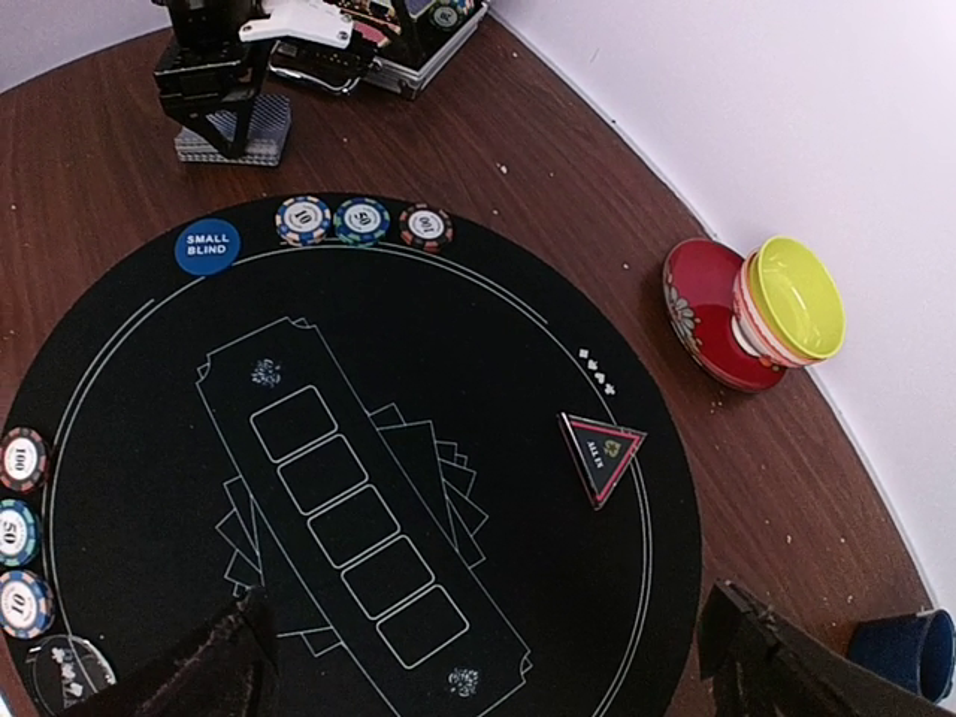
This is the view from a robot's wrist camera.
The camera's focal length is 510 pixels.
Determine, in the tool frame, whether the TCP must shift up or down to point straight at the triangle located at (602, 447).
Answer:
Down.
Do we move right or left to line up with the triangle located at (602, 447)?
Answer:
right
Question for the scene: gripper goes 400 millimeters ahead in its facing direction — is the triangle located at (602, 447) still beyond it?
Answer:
Nope.
